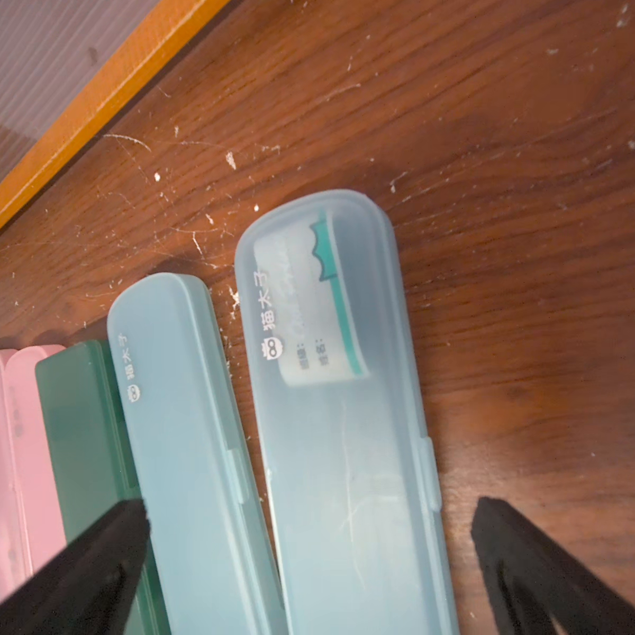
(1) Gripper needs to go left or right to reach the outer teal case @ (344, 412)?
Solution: right
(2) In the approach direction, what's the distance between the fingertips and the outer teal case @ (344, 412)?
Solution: 53 millimeters
